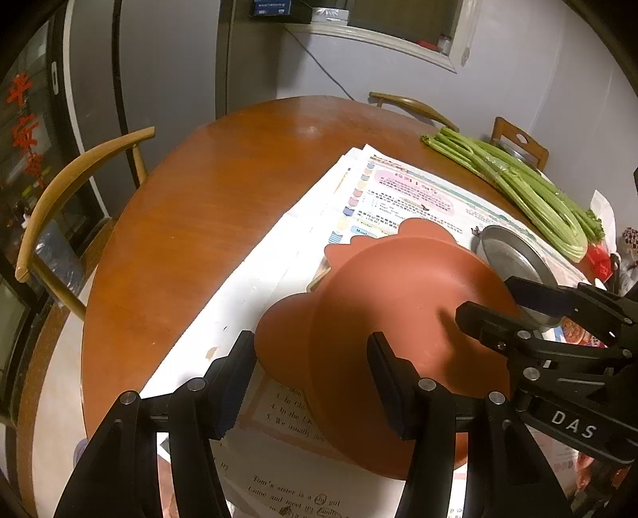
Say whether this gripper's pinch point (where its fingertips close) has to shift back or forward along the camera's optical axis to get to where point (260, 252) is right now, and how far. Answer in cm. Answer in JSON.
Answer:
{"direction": "forward", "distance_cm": 4.2}

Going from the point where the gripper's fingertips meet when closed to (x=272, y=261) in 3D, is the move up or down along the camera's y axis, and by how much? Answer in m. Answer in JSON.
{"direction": "up", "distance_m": 0.043}

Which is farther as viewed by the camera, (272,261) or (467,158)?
(467,158)

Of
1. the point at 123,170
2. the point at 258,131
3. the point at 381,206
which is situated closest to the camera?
the point at 381,206

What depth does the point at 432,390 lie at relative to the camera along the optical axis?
71mm

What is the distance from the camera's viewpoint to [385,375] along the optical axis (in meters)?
0.088

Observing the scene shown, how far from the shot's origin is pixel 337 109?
0.462 meters

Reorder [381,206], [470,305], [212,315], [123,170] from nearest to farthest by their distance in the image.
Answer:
1. [470,305]
2. [212,315]
3. [381,206]
4. [123,170]

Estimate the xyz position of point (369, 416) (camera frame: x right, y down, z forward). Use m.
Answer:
(0.028, 0.072, 0.106)

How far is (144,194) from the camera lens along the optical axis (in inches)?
7.81

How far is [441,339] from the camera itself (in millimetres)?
139

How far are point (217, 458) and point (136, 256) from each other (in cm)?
15.2

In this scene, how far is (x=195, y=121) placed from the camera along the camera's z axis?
0.648 meters

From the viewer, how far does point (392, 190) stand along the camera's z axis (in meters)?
0.258

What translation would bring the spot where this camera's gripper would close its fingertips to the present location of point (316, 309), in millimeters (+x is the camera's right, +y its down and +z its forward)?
(1, -17, -13)

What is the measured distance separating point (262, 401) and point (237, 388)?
0.038m

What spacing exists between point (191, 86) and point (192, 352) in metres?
0.835

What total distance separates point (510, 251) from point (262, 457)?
0.325 m

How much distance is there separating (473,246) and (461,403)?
0.210 metres

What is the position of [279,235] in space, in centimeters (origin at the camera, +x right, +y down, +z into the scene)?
(-2.7, -2.9, 18.6)

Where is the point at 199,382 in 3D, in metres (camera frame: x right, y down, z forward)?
(-0.041, 0.039, 0.074)

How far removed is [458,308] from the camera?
0.407 feet

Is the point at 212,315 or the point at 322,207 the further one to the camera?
the point at 322,207

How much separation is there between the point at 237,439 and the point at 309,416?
0.040 metres

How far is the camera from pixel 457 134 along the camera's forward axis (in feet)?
1.238

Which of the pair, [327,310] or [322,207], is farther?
[322,207]

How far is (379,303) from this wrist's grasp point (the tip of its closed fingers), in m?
0.044
